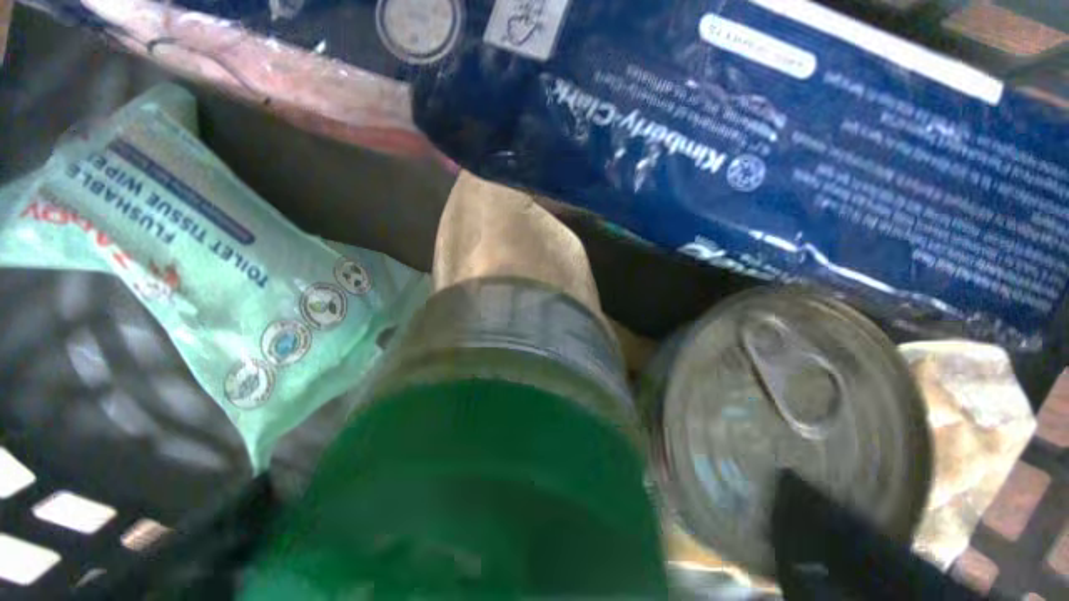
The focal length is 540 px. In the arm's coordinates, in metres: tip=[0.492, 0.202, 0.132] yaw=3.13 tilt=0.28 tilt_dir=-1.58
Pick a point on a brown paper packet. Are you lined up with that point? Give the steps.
Brown paper packet: pixel (510, 251)
Spot straight below the gripper: (531, 353)
Error right in the image ≈ -0.005 m
Error up in the image ≈ 0.041 m
Image right, in the arm's axes = (cos(yaw), sin(yaw)) = (cos(3.13), sin(3.13)) = (-1.000, 0.012)
Image up, in the arm's axes = (-sin(yaw), cos(yaw)) = (-0.012, -1.000)
Move = error right × image right + error up × image up = -0.005 × (-1.000, 0.012) + 0.041 × (-0.012, -1.000) = (0.005, -0.041) m
Target = tip + move = (0.492, 0.202) + (0.005, -0.041) = (0.497, 0.161) m
Length of the move = √(0.005² + (-0.041)²) = 0.041 m
Lined up (within 0.02 m)? 0.041 ≥ 0.02, so no
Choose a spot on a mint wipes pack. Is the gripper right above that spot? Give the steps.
Mint wipes pack: pixel (186, 269)
Spot straight below the gripper: (531, 353)
Error right in the image ≈ -0.096 m
Error up in the image ≈ 0.035 m
Image right, in the arm's axes = (cos(yaw), sin(yaw)) = (cos(3.13), sin(3.13)) = (-1.000, 0.012)
Image up, in the arm's axes = (-sin(yaw), cos(yaw)) = (-0.012, -1.000)
Move = error right × image right + error up × image up = -0.096 × (-1.000, 0.012) + 0.035 × (-0.012, -1.000) = (0.096, -0.036) m
Target = tip + move = (0.492, 0.202) + (0.096, -0.036) = (0.588, 0.166) m
Length of the move = √(0.096² + (-0.036)²) = 0.103 m
Lined up (within 0.02 m)? 0.103 ≥ 0.02, so no
